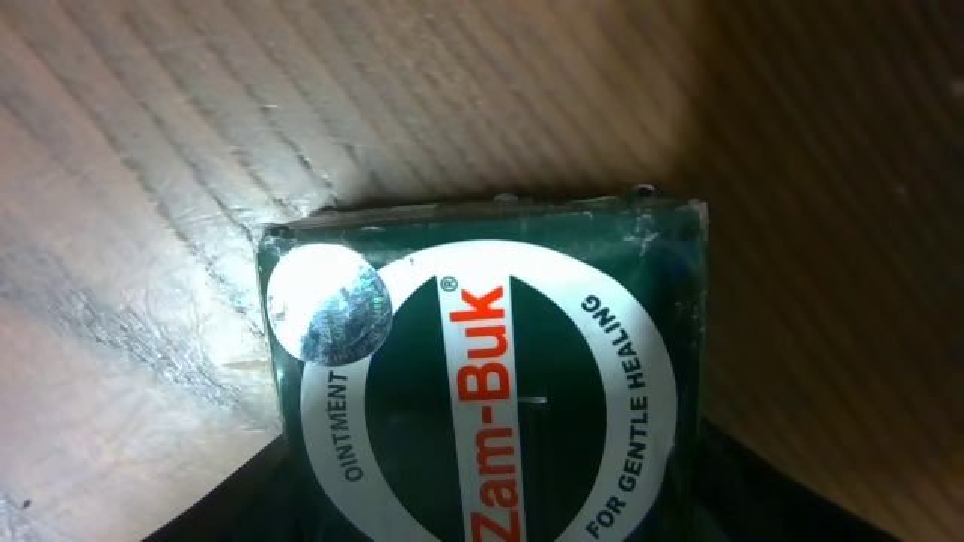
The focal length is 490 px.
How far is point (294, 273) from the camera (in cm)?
6.5
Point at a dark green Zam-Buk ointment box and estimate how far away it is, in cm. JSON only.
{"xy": [487, 330], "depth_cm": 6.6}
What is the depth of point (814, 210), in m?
0.088
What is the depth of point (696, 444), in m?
0.073
